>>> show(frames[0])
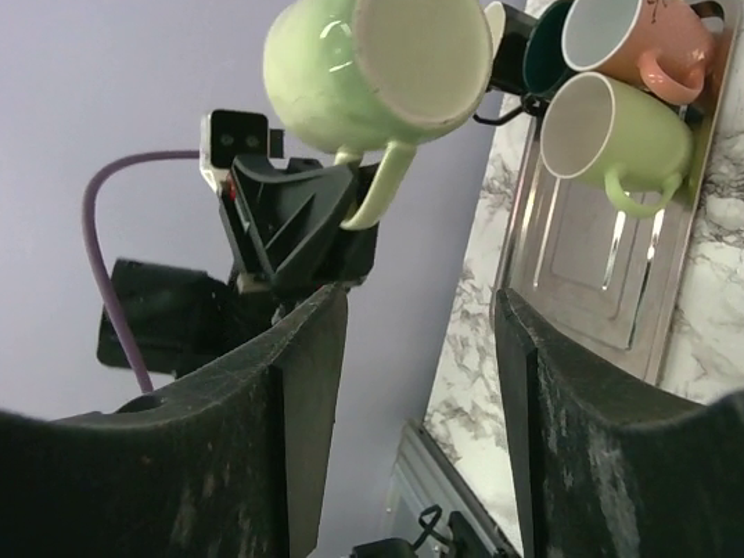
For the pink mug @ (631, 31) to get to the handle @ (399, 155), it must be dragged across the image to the left.
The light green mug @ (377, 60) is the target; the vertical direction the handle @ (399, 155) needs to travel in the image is up.
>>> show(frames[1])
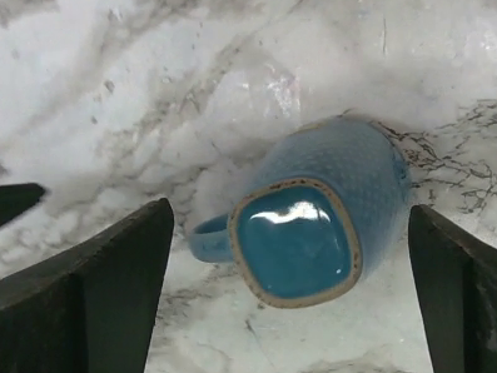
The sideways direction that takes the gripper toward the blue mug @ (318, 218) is right.
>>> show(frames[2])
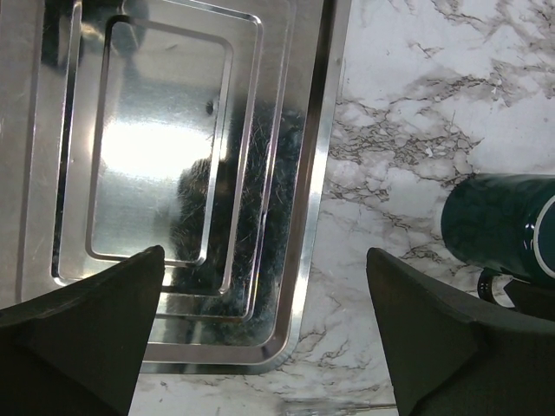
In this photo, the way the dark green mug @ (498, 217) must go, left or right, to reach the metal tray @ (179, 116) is left.
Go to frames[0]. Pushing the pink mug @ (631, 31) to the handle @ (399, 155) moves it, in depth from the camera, closer
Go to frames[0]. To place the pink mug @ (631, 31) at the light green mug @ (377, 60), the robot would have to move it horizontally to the left in the image.
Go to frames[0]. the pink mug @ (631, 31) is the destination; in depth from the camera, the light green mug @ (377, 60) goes farther
